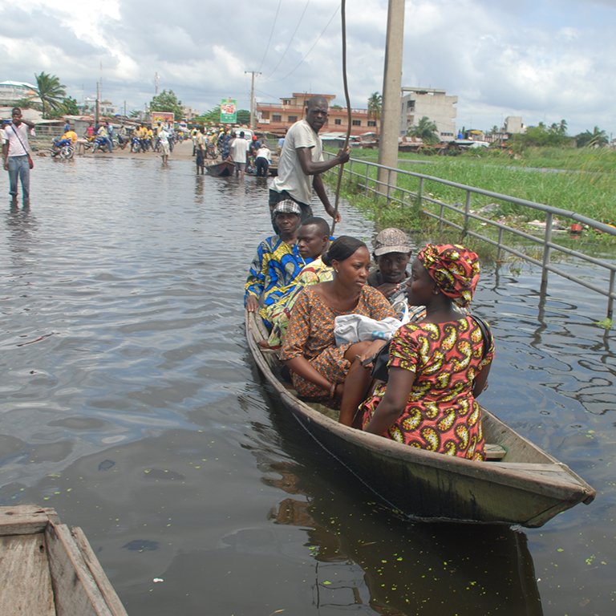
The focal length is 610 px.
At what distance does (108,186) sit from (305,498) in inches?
651

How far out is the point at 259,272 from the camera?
18.5 feet

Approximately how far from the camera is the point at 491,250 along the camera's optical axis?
9430 mm

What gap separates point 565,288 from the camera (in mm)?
7809

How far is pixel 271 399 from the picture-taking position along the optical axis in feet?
15.0

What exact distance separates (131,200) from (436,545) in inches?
548

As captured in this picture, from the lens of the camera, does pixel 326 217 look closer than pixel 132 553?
No

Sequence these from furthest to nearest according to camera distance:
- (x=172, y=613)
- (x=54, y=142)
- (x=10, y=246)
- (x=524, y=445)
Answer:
(x=54, y=142), (x=10, y=246), (x=524, y=445), (x=172, y=613)

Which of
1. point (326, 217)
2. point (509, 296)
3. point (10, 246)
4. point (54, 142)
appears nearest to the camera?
point (509, 296)

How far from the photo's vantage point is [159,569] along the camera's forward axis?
269 centimetres

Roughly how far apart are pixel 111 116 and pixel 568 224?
7303 centimetres

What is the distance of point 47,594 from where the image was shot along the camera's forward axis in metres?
2.13

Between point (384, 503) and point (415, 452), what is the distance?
656 millimetres

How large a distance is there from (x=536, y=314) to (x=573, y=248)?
3.69 meters

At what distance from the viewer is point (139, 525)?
300 centimetres

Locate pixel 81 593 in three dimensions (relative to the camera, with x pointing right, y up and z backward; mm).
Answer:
(-700, -881, -1890)

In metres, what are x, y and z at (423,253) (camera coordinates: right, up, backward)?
(0.49, 0.23, -2.61)

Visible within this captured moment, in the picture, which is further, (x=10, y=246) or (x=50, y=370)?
(x=10, y=246)

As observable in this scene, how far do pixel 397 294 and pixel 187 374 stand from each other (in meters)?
1.80

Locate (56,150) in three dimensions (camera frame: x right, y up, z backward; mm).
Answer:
(-11573, 7254, -28141)

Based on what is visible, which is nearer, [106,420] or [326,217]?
[106,420]

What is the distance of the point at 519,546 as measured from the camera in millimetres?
2949

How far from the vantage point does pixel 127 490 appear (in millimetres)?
3297
